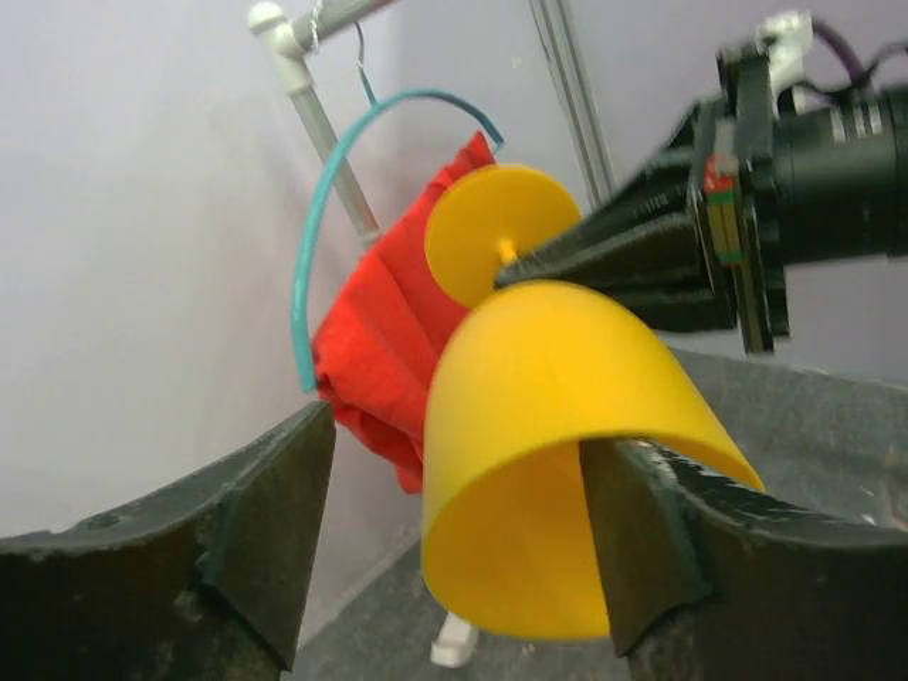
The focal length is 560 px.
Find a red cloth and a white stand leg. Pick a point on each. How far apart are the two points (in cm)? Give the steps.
Red cloth: at (379, 341), depth ≈ 37.2 cm
White stand leg: at (456, 644), depth ≈ 51.4 cm
Difference across the image ≈ 28.9 cm
Depth difference = 51.4 - 37.2 = 14.2 cm
Distance = √(difference across the image² + depth difference²) = √(28.9² + 14.2²) = 32.2 cm
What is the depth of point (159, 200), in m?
0.471
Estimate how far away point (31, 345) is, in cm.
43.7
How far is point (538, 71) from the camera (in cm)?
71.9
